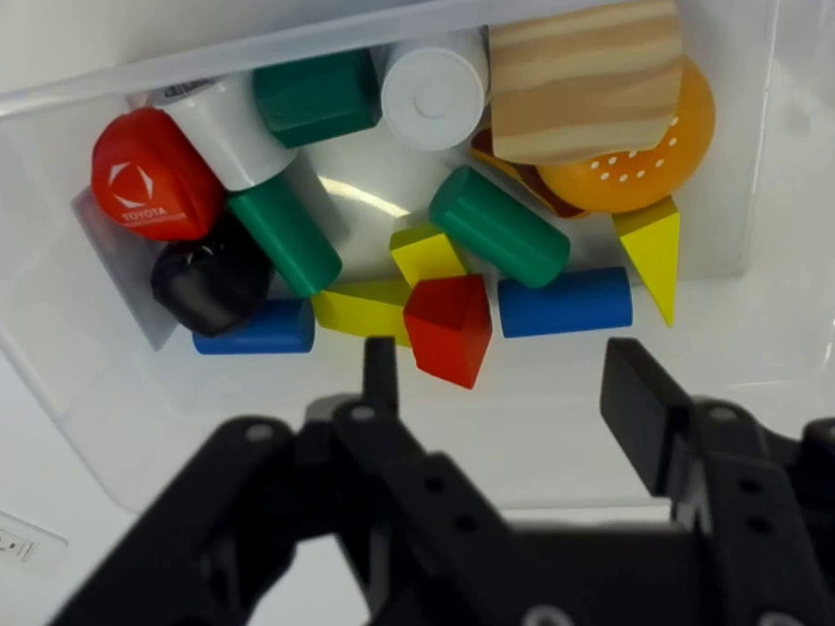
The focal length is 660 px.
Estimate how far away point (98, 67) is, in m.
0.294
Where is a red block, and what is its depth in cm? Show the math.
Position in the image: (449, 329)
Endpoints: (442, 278), (454, 383)
Size in the image = √((454 - 442)² + (383 - 278)²) = 106 px
Actual size ≈ 4.9 cm
Distance from the camera = focal length · actual size / size in the image = 660 · 4.9 / 106 = 30.5 cm
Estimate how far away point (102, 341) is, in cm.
28.8
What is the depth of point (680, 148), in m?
0.242
